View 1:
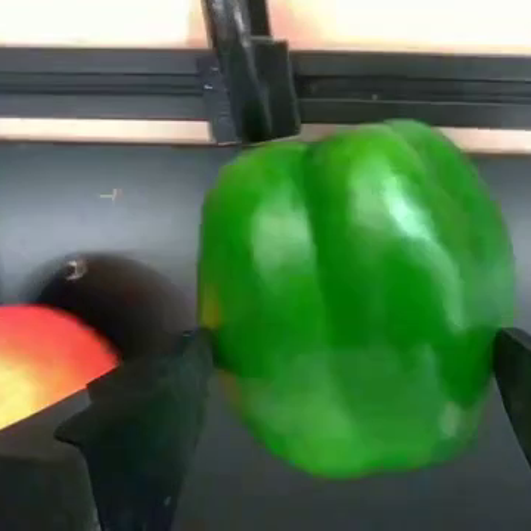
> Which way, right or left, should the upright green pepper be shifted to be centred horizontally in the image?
left
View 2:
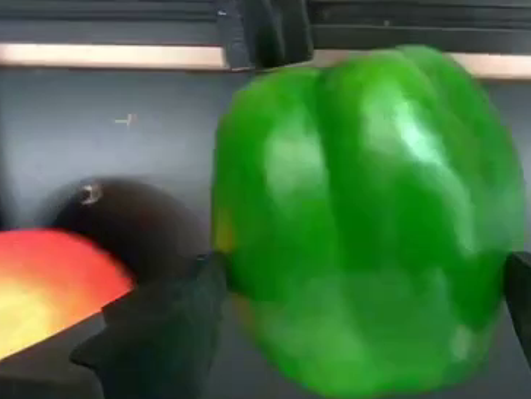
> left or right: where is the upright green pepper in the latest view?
right
